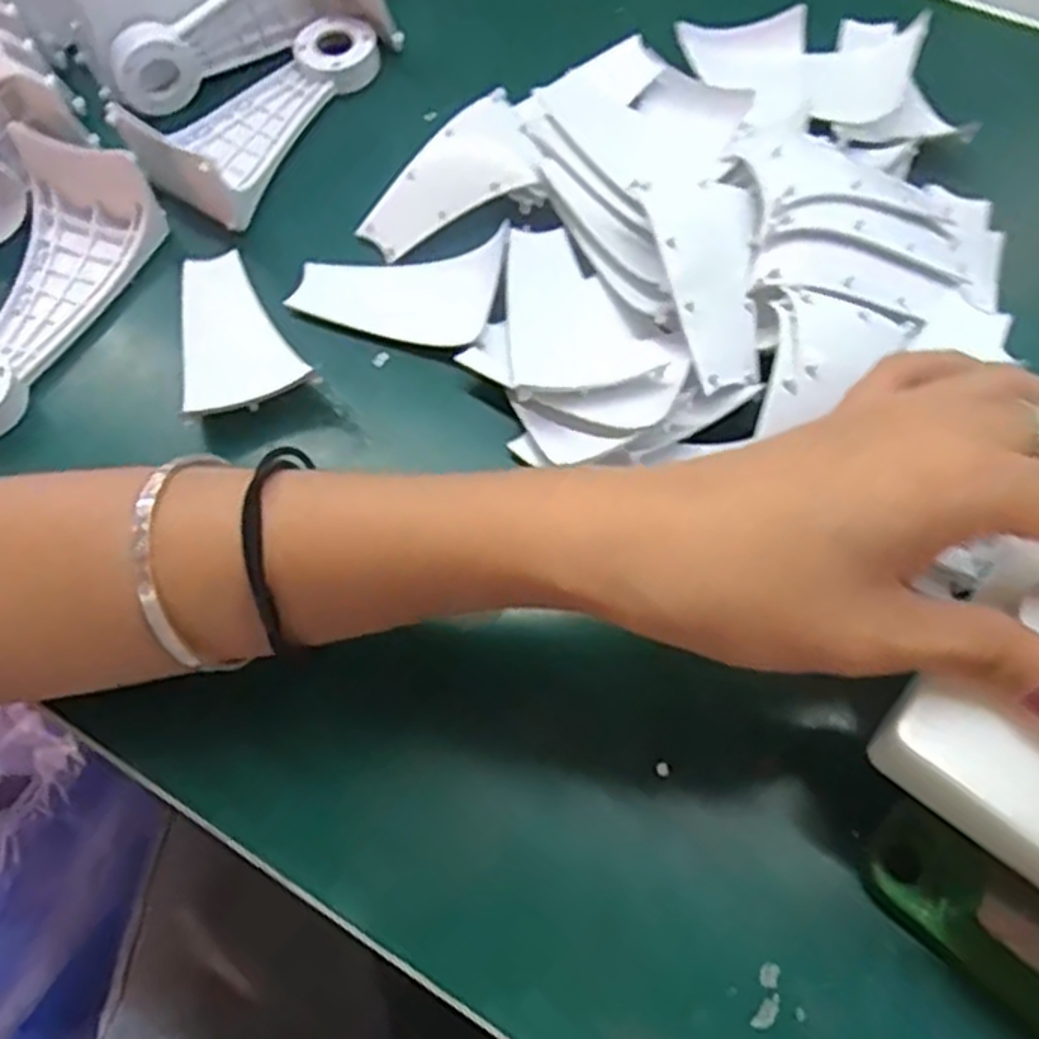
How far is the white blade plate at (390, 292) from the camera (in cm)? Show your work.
Endpoints: (286, 306), (503, 262)
Actual size ≈ 8.3 cm
Size in pixels = √((503 - 286)² + (306 - 262)²) = 221 px
Focal length ≈ 940 px
Depth = focal length · actual size / size in pixels = 940 · 8.3 / 221 = 35.3 cm
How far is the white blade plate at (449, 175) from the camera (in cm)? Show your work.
Endpoints: (356, 231), (536, 156)
Actual size ≈ 7.6 cm
Size in pixels = √((536 - 356)² + (231 - 156)²) = 195 px
Depth = focal length · actual size / size in pixels = 940 · 7.6 / 195 = 36.6 cm
